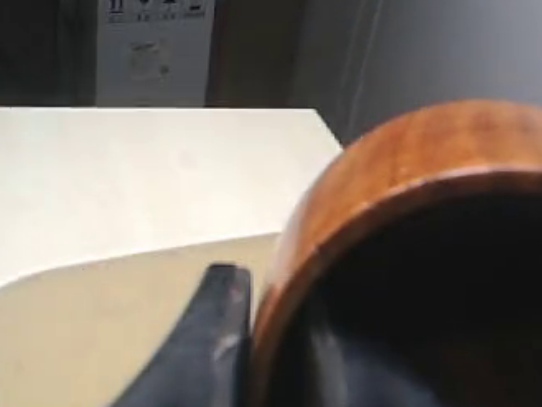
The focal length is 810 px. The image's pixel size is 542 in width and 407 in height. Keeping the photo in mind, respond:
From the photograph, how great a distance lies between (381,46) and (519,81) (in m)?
0.413

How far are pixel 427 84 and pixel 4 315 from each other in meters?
1.078

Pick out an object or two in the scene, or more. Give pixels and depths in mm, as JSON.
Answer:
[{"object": "wooden cup", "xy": [480, 155], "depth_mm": 94}]

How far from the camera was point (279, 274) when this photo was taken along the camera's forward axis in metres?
0.102

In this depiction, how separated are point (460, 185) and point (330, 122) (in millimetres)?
1543

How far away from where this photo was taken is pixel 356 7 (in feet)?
4.878

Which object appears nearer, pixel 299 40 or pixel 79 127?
pixel 79 127

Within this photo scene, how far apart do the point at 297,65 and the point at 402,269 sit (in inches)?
64.54

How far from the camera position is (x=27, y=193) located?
0.564 metres

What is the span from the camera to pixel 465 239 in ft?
0.435

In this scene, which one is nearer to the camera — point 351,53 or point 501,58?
point 501,58

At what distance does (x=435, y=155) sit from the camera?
97 mm

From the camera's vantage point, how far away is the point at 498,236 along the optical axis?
0.132m

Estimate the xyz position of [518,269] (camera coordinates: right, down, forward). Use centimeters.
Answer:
(4.0, 1.1, 13.5)

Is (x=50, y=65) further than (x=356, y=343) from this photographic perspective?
Yes

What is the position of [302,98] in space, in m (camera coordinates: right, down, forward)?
(0.068, -0.228, 1.745)

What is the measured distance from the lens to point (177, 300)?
13.49 inches

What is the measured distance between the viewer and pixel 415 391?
85mm
